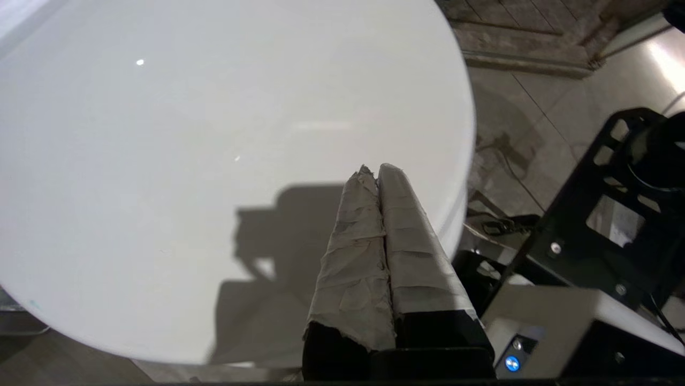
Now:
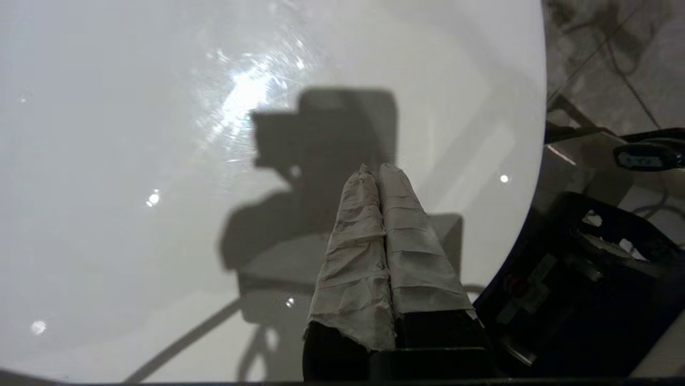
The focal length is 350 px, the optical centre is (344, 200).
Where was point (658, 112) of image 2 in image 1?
[545, 204]
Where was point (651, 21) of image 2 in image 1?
[531, 146]
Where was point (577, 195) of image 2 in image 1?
[471, 253]
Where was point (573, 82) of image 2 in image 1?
[485, 183]
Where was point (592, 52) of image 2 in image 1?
[496, 164]
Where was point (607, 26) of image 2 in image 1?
[503, 148]
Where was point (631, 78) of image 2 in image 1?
[524, 181]
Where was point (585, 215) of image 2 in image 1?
[480, 264]
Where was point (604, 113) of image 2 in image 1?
[508, 204]
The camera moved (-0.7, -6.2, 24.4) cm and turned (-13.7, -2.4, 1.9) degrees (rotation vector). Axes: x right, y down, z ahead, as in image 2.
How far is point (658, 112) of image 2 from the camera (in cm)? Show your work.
Match in image 1: (545, 204)
Lens distortion: small
With the camera's turn undone = (545, 204) rotated by (13.7, 2.4, -1.9) degrees = (570, 110)
Parallax in x = 570 − 658 = -88 px
Pixels from centre = 570 − 344 = 226 px
Depth = (focal length × move right − pixels from centre × move ahead) ÷ parallax = (350 × (-0.7) − 226 × 24.4) ÷ (-88) = (-245 − 5514.4) ÷ (-88) = -5759.4 ÷ (-88) = 65.4 cm
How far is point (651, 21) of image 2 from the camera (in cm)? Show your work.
Match in image 1: (531, 146)
Lens distortion: small
With the camera's turn undone = (531, 146) rotated by (13.7, 2.4, -1.9) degrees = (561, 45)
Parallax in x = 561 − 651 = -90 px
Pixels from centre = 561 − 344 = 217 px
Depth = (focal length × move right − pixels from centre × move ahead) ÷ parallax = (350 × (-0.7) − 217 × 24.4) ÷ (-90) = (-245 − 5294.8) ÷ (-90) = -5539.8 ÷ (-90) = 61.6 cm
